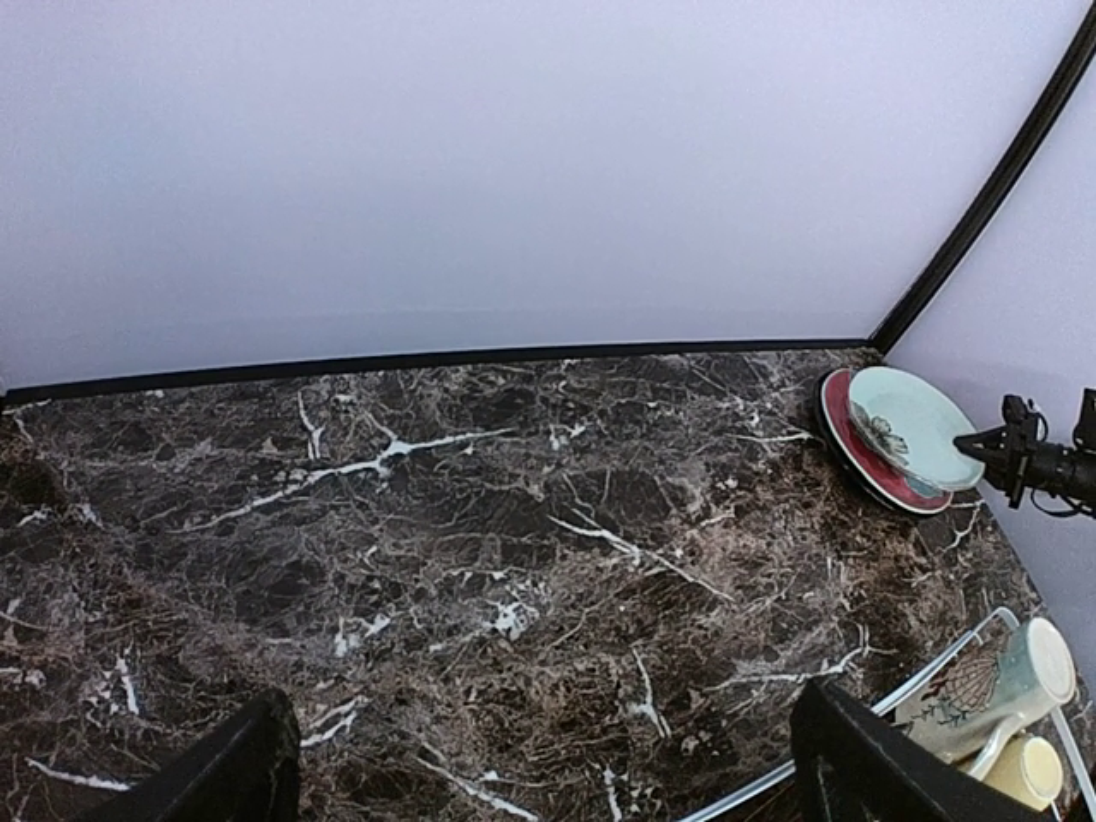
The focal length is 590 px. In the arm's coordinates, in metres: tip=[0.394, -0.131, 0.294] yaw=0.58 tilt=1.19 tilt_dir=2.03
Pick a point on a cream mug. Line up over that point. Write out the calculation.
Cream mug: pixel (990, 692)
Spot straight below the gripper: (410, 814)
Offset right in the image ≈ 0.391 m
Offset up in the image ≈ 0.037 m
Image right, in the arm's axes = (cos(yaw), sin(yaw)) = (cos(0.58), sin(0.58)) = (0.836, 0.548)
Image up, in the arm's axes = (-sin(yaw), cos(yaw)) = (-0.548, 0.836)
Move = offset right × image right + offset up × image up = 0.391 × (0.836, 0.548) + 0.037 × (-0.548, 0.836) = (0.307, 0.245) m
Target = tip + move = (0.394, -0.131) + (0.307, 0.245) = (0.701, 0.114) m
Length of the move = √(0.307² + 0.245²) = 0.393 m
Lined up before moving (within 0.02 m)? 0.393 ≥ 0.02, so no
